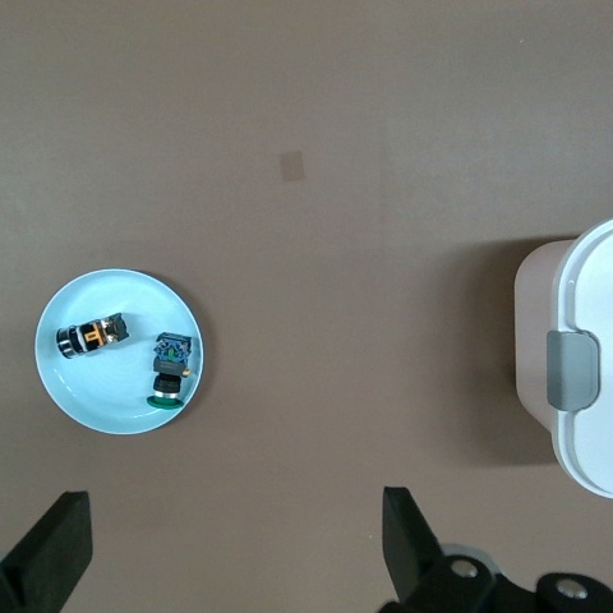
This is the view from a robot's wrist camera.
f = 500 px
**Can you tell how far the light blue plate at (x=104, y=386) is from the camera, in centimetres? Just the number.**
55.7

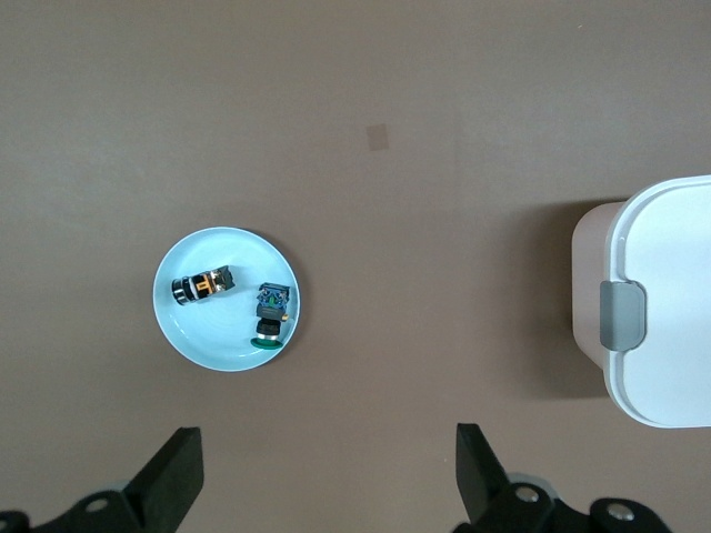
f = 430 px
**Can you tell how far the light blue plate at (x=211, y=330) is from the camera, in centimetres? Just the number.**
55.6

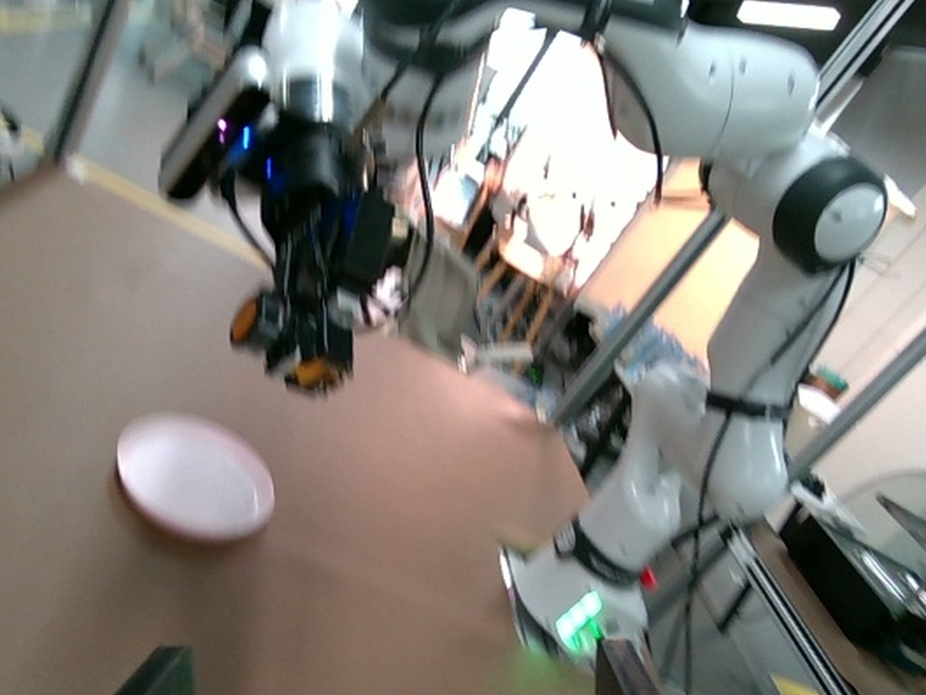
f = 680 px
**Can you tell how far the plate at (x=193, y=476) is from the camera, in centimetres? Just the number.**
81.5

